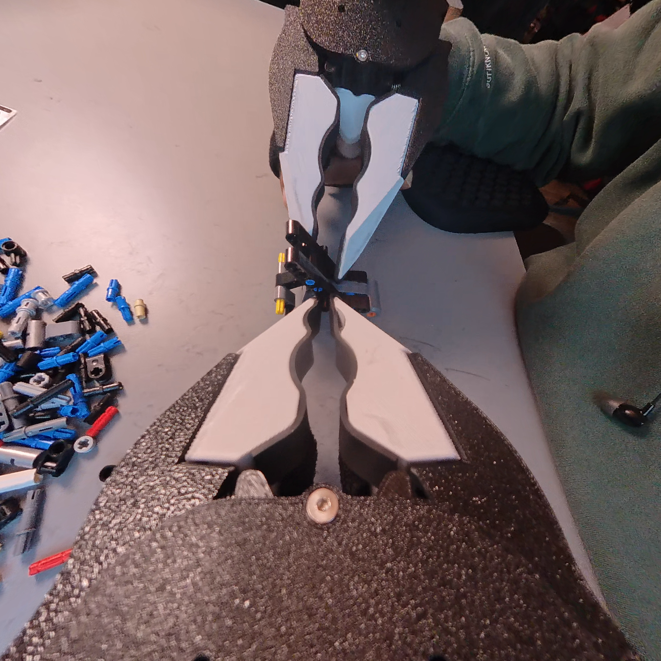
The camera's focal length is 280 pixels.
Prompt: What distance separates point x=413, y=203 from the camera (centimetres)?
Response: Around 27.5cm.

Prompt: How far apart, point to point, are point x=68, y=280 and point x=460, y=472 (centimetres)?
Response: 22.3cm or so.

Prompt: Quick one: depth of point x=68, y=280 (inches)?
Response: Roughly 6.6in from the viewpoint.

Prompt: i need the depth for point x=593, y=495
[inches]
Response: 6.8in.

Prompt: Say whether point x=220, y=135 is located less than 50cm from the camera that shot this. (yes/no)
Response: yes

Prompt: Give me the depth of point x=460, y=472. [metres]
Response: It's roughly 0.062m from the lens.

